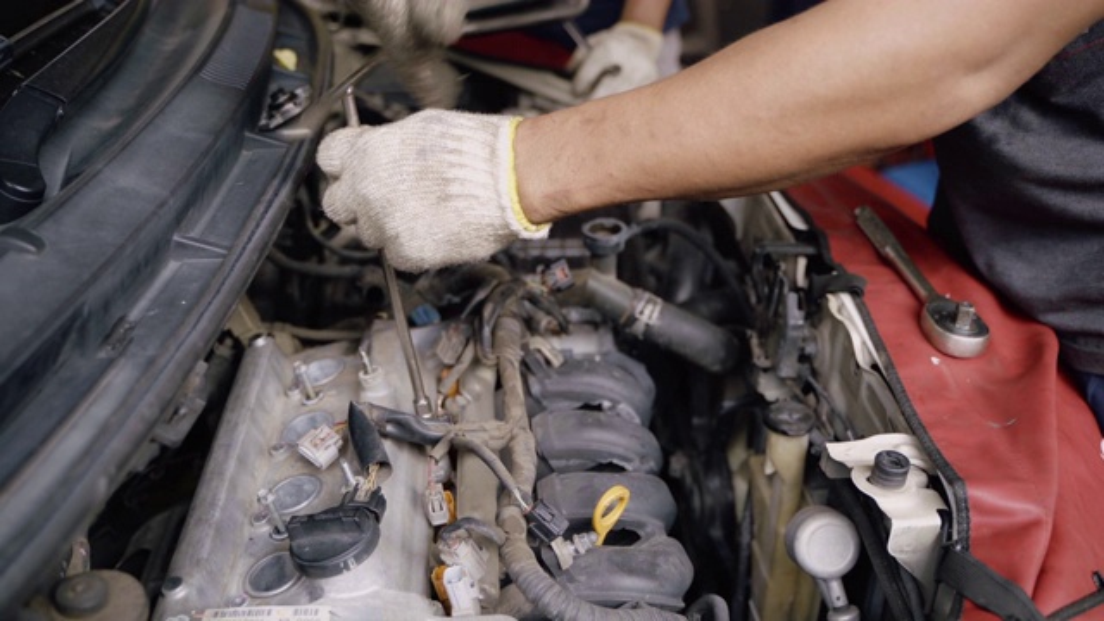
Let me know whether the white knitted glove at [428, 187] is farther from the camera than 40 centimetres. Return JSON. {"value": true}
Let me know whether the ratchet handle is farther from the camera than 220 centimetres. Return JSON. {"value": false}
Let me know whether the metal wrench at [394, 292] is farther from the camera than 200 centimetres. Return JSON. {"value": false}
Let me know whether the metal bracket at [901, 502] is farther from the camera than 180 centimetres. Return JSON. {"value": false}
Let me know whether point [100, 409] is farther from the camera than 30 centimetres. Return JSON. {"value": true}
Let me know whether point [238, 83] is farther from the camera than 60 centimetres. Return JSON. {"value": true}
